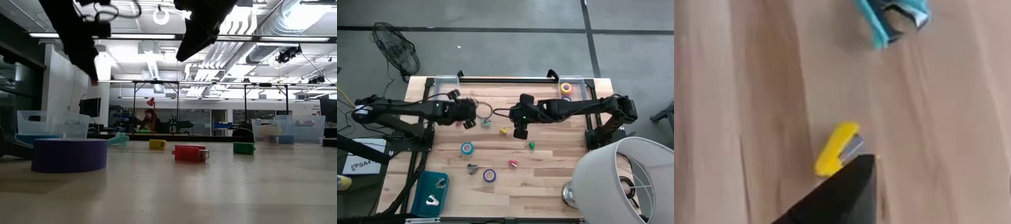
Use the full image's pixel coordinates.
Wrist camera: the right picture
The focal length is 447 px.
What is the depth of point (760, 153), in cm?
28.3
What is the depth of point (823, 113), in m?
0.301
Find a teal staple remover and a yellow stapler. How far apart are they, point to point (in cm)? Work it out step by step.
Teal staple remover: pixel (890, 4), depth ~ 32.2 cm
Yellow stapler: pixel (838, 148), depth ~ 27.9 cm
Gap across the image ~ 10.4 cm
Depth gap = 32.2 - 27.9 = 4.3 cm
Distance = sqrt(gap across the image**2 + depth gap**2) = sqrt(10.4**2 + 4.3**2) = 11.3 cm
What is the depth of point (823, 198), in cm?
8.0
